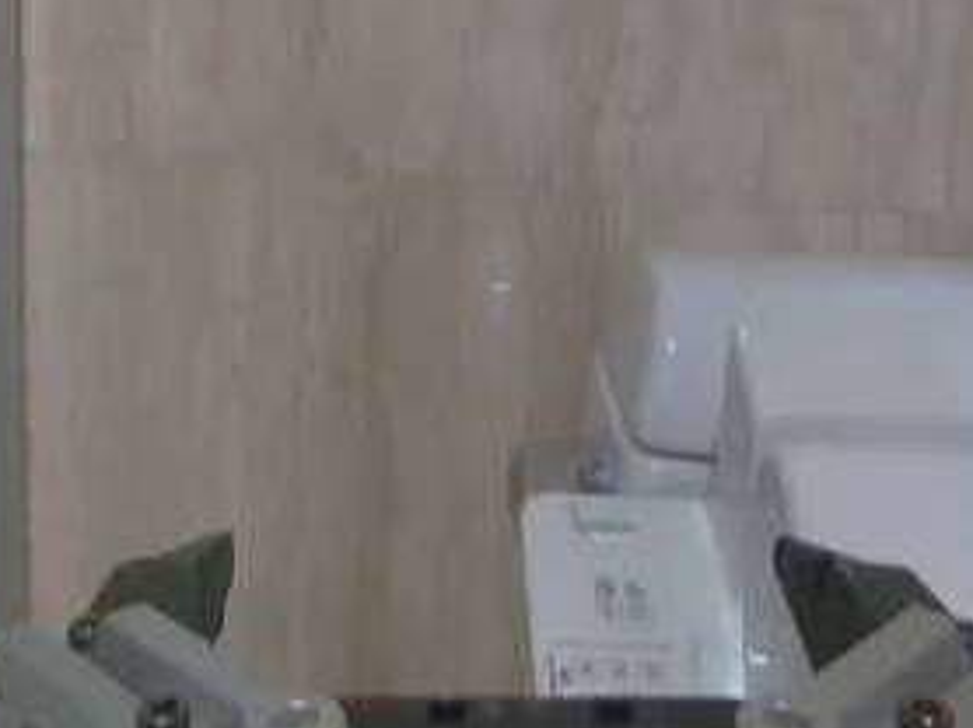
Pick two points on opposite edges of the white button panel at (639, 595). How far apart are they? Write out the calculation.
True span ≈ 9.0 cm
Edge pixels: (526, 595), (736, 595)
Span in pixels = 736 - 526 = 210 px
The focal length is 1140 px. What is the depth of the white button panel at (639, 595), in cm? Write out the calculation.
Depth = focal length * true span / span in pixels = 1140 * 9.0 / 210 = 48.9 cm
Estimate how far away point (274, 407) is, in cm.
73.4
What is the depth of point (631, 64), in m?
0.720
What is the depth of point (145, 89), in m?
0.702
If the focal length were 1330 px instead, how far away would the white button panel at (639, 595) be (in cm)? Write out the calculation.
Depth = focal length * true span / span in pixels = 1330 * 9.0 / 210 = 57.0 cm
